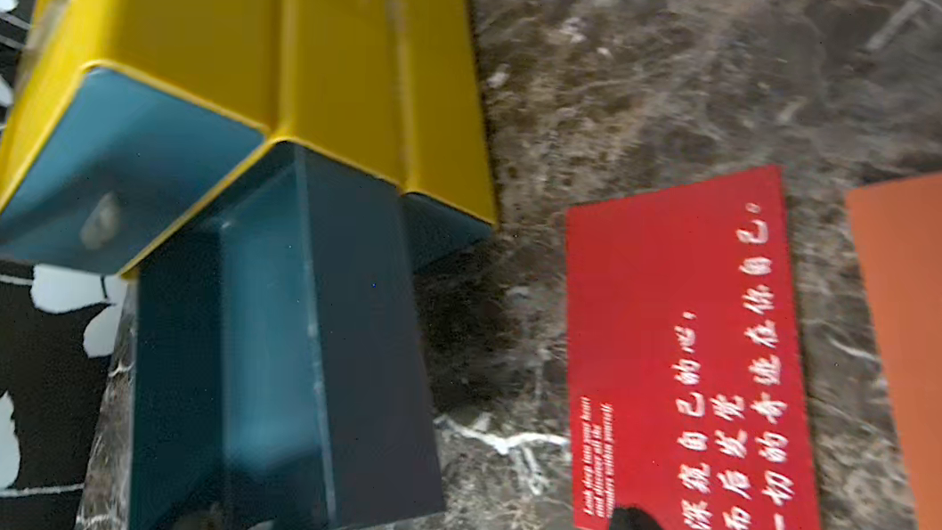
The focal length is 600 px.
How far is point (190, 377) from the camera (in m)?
0.37
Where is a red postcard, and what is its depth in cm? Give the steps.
Pixel: (683, 320)
Edges: (570, 396), (801, 371)
Size in the image = sqrt((801 - 570)**2 + (396 - 371)**2) = 232 px
Physical size ~ 9.5 cm
Distance from the camera = focal length * physical size / size in the image = 600 * 9.5 / 232 = 24.6 cm
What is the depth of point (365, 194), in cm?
27.5
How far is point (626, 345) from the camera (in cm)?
27.3
